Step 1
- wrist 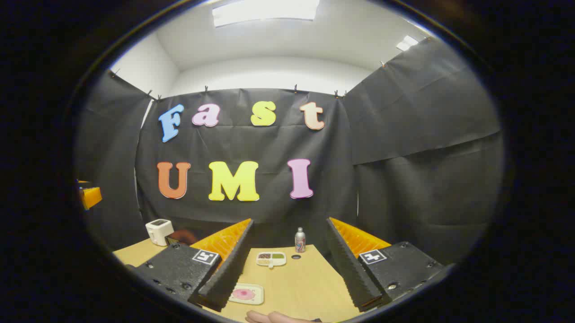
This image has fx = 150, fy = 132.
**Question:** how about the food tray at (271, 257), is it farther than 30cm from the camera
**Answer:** yes

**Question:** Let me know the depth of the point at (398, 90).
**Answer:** 55.2cm

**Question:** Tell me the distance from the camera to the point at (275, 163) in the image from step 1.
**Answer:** 95.8cm

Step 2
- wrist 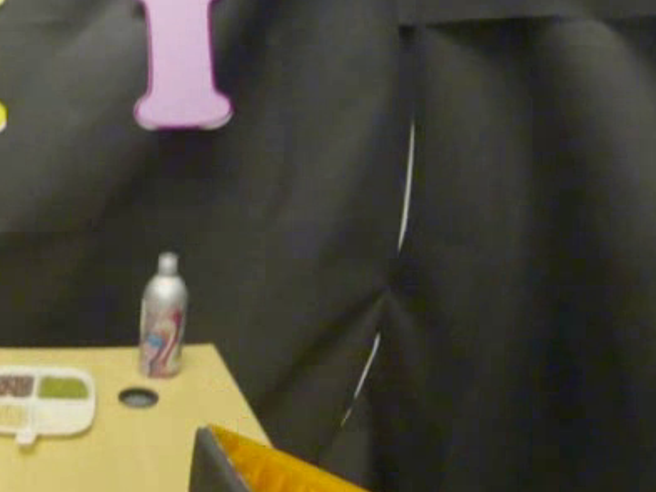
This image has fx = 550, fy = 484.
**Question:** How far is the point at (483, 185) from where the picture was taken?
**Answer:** 84.7cm

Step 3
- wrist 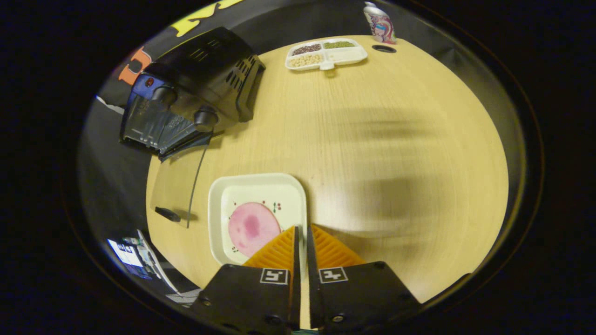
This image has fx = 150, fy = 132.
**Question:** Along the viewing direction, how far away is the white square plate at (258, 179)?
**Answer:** 16.9cm

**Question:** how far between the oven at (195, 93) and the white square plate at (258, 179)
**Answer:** 14.4cm

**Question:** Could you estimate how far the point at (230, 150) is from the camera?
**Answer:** 21.9cm

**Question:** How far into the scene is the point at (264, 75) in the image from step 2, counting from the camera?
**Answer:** 87.0cm

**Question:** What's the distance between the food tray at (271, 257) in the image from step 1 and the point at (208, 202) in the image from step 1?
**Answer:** 56.1cm

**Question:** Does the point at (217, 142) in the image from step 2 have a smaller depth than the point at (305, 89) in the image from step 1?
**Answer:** yes

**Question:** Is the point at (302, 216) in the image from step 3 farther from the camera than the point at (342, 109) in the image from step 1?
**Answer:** no

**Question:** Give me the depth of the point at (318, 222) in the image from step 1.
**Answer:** 93.9cm

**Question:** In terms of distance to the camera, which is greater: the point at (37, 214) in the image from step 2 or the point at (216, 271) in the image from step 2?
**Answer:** the point at (216, 271) in the image from step 2

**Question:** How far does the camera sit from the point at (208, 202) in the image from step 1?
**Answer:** 82.2cm

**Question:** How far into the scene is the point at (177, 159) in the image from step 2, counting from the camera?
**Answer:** 82.9cm

